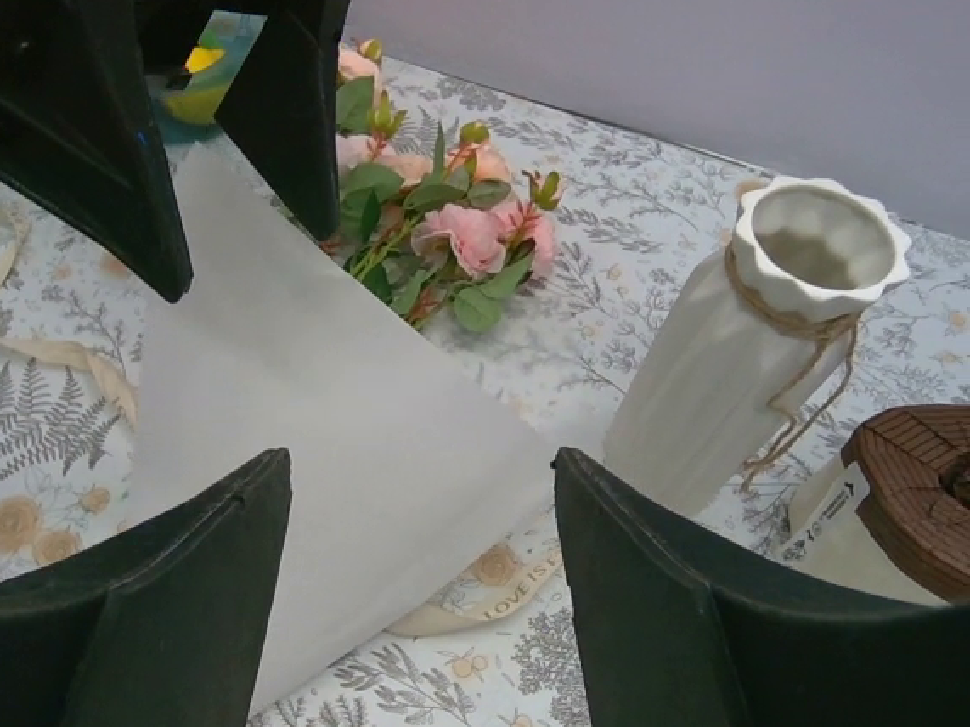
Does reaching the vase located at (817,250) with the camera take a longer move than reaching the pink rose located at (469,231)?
No.
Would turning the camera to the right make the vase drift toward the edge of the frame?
No.
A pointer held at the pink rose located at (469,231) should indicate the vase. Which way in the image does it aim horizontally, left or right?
Right.
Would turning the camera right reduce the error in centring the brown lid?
Yes.
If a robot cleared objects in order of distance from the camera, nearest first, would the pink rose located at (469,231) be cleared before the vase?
No.
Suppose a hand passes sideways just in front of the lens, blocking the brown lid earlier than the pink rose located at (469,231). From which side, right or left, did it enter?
Right.
